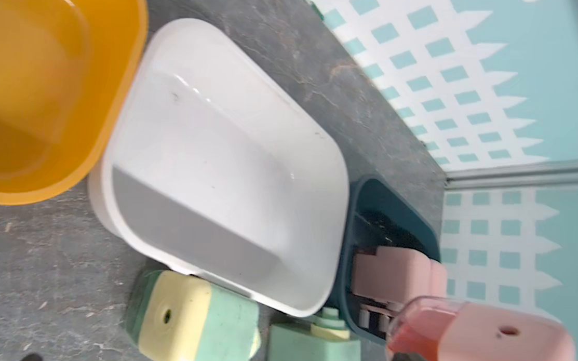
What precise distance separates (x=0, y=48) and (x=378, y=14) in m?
0.46

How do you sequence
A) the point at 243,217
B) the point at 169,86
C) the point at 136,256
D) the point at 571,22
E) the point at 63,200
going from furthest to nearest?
the point at 571,22 > the point at 243,217 > the point at 169,86 > the point at 136,256 > the point at 63,200

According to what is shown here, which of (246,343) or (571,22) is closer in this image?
(246,343)

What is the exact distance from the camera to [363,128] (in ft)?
1.80

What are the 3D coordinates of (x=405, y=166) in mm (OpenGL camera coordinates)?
(189, 23, -651)

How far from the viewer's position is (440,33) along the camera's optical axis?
1.727 feet

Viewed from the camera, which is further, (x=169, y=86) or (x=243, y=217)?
(x=243, y=217)

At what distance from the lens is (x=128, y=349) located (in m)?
0.24

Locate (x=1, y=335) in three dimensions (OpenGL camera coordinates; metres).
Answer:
(-0.175, -0.090, -0.181)

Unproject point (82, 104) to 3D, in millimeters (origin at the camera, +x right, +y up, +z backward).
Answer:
(-141, 49, -214)

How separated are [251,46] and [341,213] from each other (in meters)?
0.19

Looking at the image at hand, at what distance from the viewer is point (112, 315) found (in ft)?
0.78

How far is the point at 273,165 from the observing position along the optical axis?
384mm

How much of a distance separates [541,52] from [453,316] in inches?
17.40

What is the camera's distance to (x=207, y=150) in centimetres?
31.6

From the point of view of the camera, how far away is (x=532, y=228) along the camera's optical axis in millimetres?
749

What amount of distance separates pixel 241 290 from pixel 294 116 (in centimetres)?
15.5

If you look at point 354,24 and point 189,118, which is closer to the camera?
point 189,118

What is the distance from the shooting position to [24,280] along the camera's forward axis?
193 mm

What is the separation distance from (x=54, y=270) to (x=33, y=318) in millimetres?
30

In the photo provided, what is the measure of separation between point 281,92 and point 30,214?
21.4 centimetres

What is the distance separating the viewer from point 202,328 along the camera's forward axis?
20.7 centimetres

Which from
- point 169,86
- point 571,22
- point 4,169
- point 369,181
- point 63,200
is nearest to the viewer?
point 4,169
